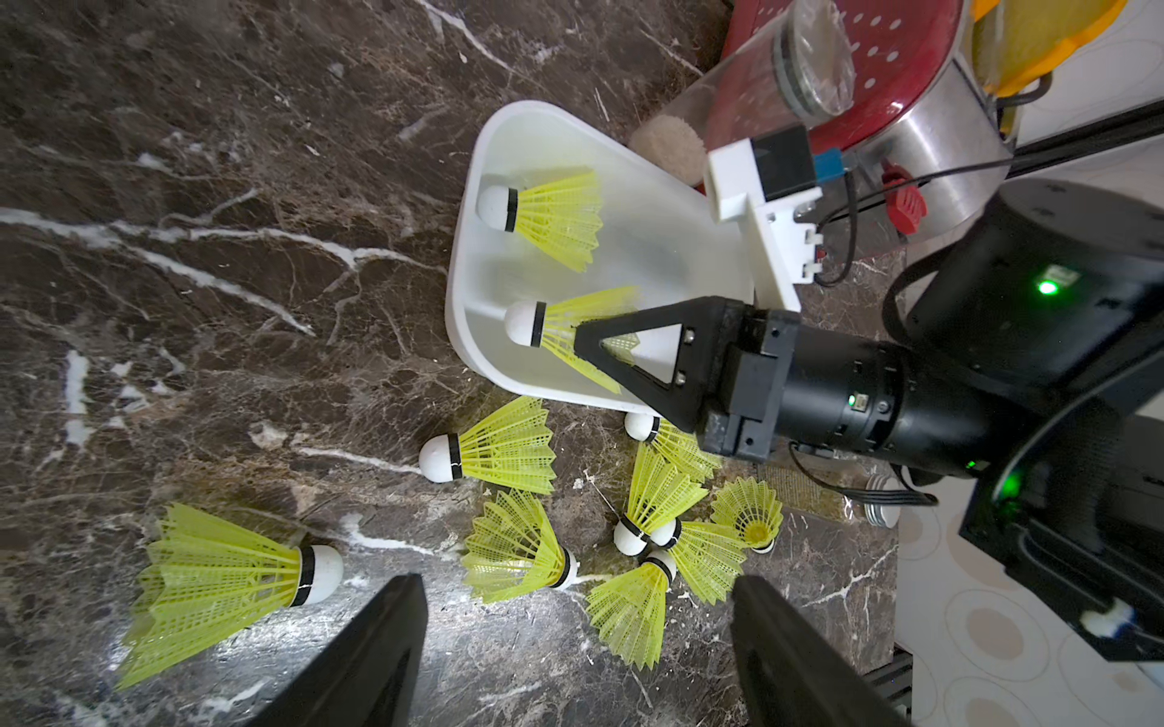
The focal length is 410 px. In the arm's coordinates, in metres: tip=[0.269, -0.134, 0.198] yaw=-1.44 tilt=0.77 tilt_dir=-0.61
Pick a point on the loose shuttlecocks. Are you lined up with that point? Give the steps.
Loose shuttlecocks: pixel (498, 450)
Going straight down, the gripper lands at: (410, 468)
Error right in the image ≈ 0.042 m
Error up in the image ≈ 0.012 m
Image right, in the arm's axes = (cos(yaw), sin(yaw)) = (cos(-1.44), sin(-1.44)) = (0.130, -0.991)
Image up, in the arm's axes = (-sin(yaw), cos(yaw)) = (0.991, 0.130)
Move = error right × image right + error up × image up = 0.042 × (0.130, -0.991) + 0.012 × (0.991, 0.130) = (0.017, -0.040) m
Target = tip + move = (0.269, -0.134) + (0.017, -0.040) = (0.286, -0.174) m
Length of the move = √(0.017² + (-0.040)²) = 0.043 m
Lined up (within 0.02 m)? 0.043 ≥ 0.02, so no
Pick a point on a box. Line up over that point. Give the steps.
Box: pixel (656, 251)
Going straight down, the gripper lands at: (410, 468)
Error right in the image ≈ 0.204 m
Error up in the image ≈ 0.164 m
Image right, in the arm's axes = (cos(yaw), sin(yaw)) = (cos(-1.44), sin(-1.44)) = (0.130, -0.991)
Image up, in the arm's axes = (-sin(yaw), cos(yaw)) = (0.991, 0.130)
Move = error right × image right + error up × image up = 0.204 × (0.130, -0.991) + 0.164 × (0.991, 0.130) = (0.189, -0.181) m
Target = tip + move = (0.269, -0.134) + (0.189, -0.181) = (0.458, -0.315) m
Length of the move = √(0.189² + (-0.181)²) = 0.262 m
Lined up already (within 0.02 m)? 0.262 ≥ 0.02, so no
